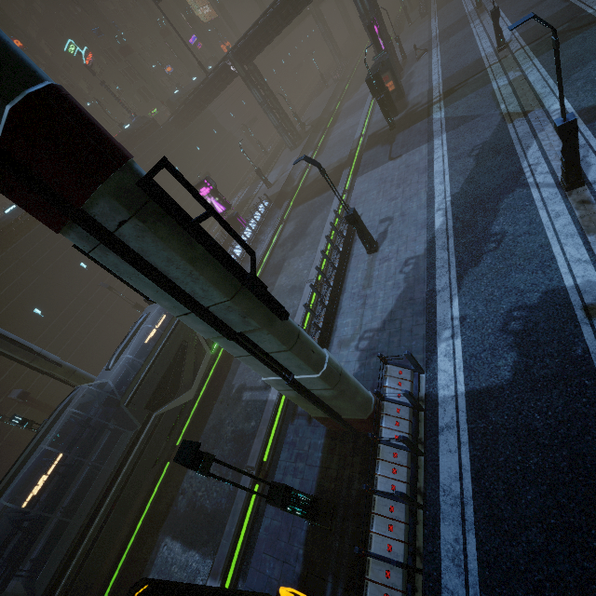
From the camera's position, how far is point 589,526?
220 inches

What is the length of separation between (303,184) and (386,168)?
42.6 feet

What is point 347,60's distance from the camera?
191 ft

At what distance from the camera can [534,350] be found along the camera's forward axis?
798 cm

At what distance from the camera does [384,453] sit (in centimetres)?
792

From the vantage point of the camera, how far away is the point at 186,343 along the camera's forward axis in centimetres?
1631

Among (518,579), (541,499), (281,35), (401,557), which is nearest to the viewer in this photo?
(518,579)

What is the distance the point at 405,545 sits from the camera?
6.79 meters

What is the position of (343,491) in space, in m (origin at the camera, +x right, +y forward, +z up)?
(1.31, 8.62, -5.59)

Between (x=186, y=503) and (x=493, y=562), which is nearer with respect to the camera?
(x=493, y=562)

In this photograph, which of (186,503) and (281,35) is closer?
(186,503)

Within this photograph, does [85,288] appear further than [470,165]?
Yes

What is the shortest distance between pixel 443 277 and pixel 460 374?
409 cm

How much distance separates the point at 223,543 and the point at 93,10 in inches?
2371

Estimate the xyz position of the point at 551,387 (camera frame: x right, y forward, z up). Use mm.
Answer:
(6174, 7250, -2186)

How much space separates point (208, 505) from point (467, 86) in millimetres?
29012

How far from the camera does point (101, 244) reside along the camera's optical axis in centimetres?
512

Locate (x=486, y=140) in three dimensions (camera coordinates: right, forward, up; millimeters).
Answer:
(9621, 15203, 8053)

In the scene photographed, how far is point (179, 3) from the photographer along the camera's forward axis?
52.1m

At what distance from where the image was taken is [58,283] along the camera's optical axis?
1065 inches

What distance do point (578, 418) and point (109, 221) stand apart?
10.1 metres

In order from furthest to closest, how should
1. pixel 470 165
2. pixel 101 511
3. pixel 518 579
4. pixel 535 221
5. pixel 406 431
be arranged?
pixel 470 165, pixel 101 511, pixel 535 221, pixel 406 431, pixel 518 579

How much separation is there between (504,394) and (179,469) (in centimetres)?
1480
